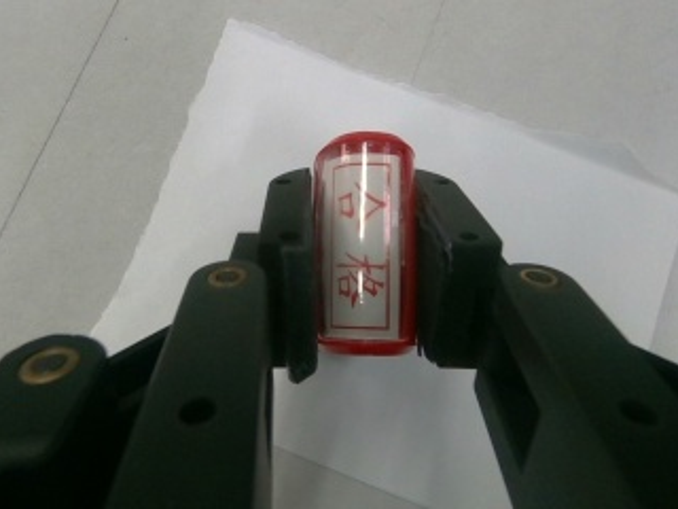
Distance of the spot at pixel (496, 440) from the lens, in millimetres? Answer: 80 mm
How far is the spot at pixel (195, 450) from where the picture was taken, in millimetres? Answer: 49 mm
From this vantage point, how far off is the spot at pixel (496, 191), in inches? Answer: 5.3 in
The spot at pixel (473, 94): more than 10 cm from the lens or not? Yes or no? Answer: Yes
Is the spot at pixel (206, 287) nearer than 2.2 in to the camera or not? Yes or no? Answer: No
